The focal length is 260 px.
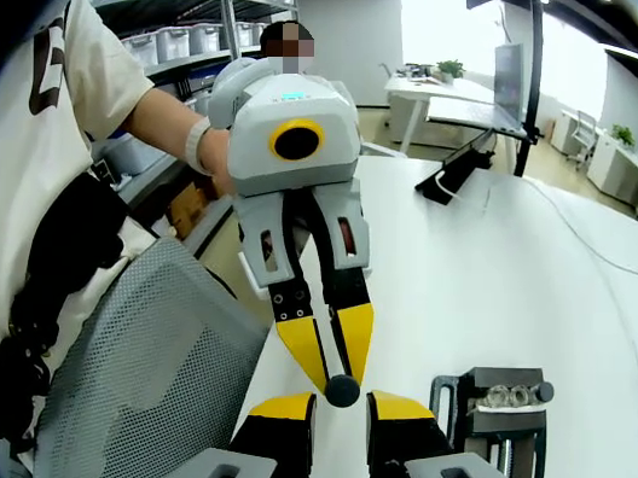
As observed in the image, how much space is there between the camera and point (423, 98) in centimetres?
161.2

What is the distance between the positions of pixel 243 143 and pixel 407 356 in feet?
0.782

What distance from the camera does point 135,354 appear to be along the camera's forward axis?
171 millimetres

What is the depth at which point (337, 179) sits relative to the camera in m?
0.159

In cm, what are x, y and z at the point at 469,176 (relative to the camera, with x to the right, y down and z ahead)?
(33.0, -15.0, 49.3)

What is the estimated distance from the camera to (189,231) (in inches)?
58.86

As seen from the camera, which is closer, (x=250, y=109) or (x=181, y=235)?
(x=250, y=109)

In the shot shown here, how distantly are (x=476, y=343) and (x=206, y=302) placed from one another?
293mm

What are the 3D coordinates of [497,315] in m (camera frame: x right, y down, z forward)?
(0.213, 0.086, 0.243)

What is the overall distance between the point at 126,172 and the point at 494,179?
154.4cm

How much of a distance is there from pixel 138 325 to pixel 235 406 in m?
0.143

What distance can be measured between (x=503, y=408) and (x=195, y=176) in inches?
75.29

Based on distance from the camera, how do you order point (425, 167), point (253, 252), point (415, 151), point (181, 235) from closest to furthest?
point (253, 252) → point (425, 167) → point (181, 235) → point (415, 151)

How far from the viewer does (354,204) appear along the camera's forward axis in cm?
16.0

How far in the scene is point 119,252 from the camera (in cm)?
17.7

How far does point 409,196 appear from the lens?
1.476 feet

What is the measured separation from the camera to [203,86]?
1.748 metres

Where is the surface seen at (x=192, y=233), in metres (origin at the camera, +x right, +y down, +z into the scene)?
(-0.816, -0.056, 1.519)

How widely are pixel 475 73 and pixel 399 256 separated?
12.924 ft

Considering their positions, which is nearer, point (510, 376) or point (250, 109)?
point (250, 109)

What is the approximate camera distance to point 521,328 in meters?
0.221

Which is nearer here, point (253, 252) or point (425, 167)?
point (253, 252)

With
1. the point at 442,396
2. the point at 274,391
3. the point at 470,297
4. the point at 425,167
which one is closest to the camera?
the point at 442,396
